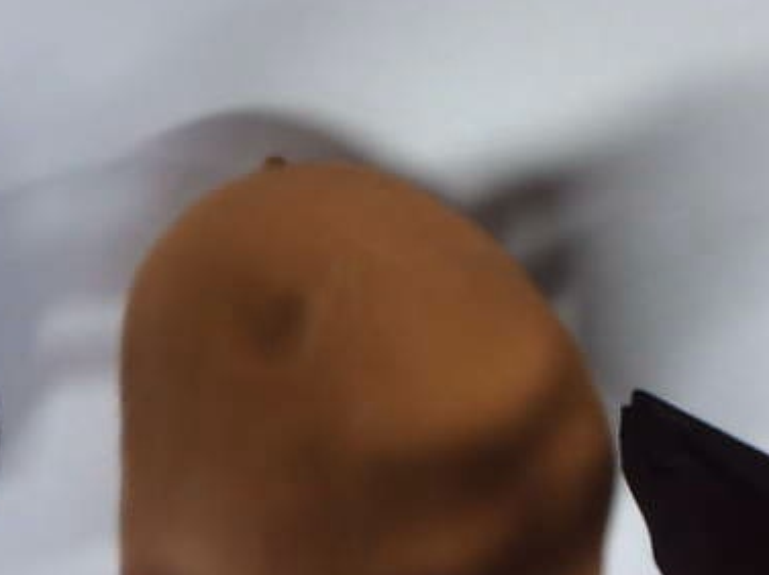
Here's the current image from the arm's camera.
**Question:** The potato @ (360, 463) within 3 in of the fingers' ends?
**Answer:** Yes.

